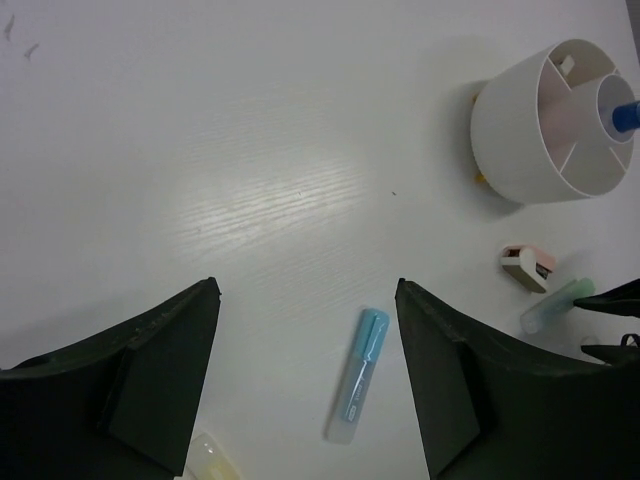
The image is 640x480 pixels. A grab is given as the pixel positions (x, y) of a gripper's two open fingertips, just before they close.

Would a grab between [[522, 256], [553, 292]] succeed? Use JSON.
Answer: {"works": false, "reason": "finger_hits_object"}

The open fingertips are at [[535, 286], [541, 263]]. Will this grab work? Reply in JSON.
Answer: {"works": false, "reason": "too_narrow"}

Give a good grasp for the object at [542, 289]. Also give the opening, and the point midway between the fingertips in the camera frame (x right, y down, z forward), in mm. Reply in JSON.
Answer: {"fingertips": [[517, 290], [531, 241]], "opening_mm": 61, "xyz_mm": [227, 28, 441]}

